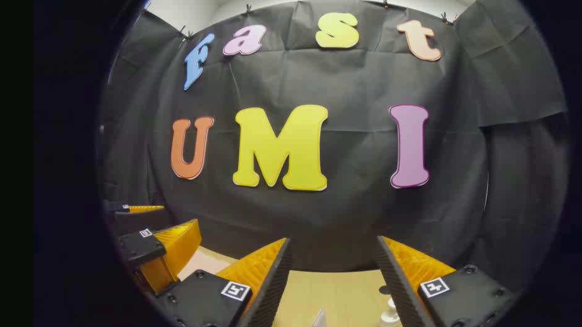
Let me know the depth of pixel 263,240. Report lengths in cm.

about 74.3 centimetres

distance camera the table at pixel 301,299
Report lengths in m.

about 0.495 metres

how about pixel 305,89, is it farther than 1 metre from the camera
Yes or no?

no

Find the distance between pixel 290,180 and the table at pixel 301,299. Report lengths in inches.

about 17.8 inches

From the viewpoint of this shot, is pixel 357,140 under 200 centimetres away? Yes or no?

yes

